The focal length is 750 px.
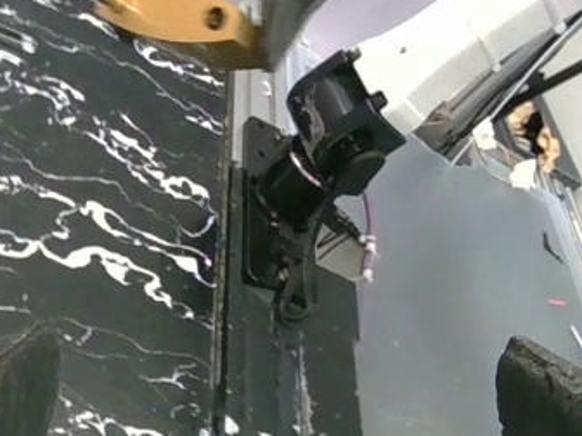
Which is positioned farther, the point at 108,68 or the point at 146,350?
the point at 108,68

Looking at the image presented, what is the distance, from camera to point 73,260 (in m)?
0.499

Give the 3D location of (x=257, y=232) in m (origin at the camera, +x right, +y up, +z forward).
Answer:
(-0.028, -0.012, 0.614)

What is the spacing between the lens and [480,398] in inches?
26.59

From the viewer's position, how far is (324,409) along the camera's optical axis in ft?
1.808

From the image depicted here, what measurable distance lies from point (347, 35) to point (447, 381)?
42.4cm

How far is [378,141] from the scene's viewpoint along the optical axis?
0.574 meters

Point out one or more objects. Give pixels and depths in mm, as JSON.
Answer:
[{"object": "held padlock", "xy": [175, 7], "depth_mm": 230}]

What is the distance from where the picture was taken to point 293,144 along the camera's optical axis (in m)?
0.611

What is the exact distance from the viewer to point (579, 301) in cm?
91.5

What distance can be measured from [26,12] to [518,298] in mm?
579

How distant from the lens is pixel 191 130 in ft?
2.167

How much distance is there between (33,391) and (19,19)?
1.787 ft

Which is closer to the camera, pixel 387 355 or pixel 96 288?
pixel 96 288

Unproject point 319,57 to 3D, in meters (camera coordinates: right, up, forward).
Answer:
(0.034, 0.188, 0.897)

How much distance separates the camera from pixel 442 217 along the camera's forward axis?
83.9 centimetres

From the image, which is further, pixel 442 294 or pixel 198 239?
pixel 442 294

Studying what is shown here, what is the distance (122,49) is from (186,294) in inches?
10.11
